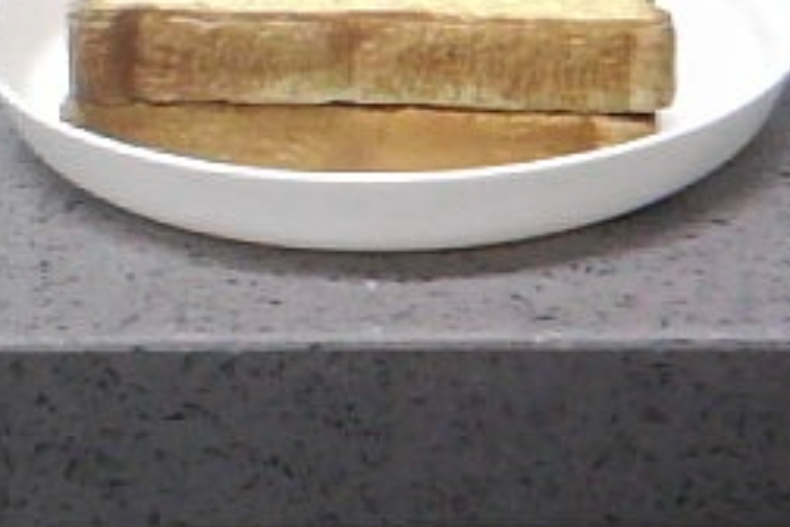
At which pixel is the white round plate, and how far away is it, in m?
(738, 29), 0.372 m
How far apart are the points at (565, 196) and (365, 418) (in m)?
0.05
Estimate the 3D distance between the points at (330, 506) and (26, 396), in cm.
5.6
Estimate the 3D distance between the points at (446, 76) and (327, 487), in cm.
7.8
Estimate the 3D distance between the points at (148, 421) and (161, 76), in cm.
6.7
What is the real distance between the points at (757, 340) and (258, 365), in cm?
8.4
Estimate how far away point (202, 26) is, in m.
0.29
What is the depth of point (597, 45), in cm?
28.5
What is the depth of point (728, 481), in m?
0.27
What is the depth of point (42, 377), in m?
0.26
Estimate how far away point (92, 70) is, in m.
0.29
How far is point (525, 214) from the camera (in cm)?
27.5
